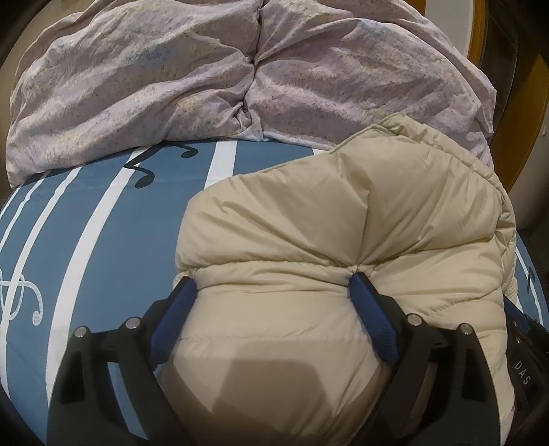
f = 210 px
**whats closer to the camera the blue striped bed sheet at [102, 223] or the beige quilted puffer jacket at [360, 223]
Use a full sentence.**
Looking at the blue striped bed sheet at [102, 223] and the beige quilted puffer jacket at [360, 223], the camera sits closer to the beige quilted puffer jacket.

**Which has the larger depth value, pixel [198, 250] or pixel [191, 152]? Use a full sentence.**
Checking pixel [198, 250] against pixel [191, 152], the farther from the camera turns out to be pixel [191, 152].

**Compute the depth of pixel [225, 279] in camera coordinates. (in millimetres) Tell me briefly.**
Pixel [225, 279] sits 101 millimeters from the camera.

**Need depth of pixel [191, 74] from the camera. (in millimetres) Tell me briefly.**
Along the camera's viewing axis, pixel [191, 74] is 216 millimeters out.

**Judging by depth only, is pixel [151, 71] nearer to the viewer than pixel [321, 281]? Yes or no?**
no

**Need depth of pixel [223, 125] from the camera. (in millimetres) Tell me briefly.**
Pixel [223, 125] has a depth from the camera of 255 millimeters.

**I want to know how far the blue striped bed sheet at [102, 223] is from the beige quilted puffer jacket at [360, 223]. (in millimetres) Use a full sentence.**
The estimated distance from the beige quilted puffer jacket at [360, 223] to the blue striped bed sheet at [102, 223] is 227 millimeters.

